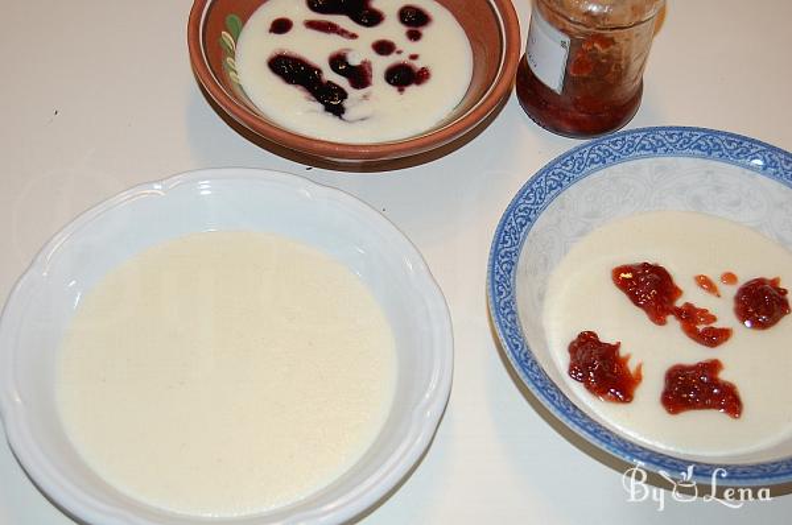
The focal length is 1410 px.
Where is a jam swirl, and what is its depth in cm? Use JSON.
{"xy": [700, 389], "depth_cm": 66.5}
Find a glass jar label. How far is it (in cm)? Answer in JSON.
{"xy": [547, 52], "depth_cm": 73.4}
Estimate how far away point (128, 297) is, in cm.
68.5
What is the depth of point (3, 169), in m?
0.750
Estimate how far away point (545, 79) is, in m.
0.748
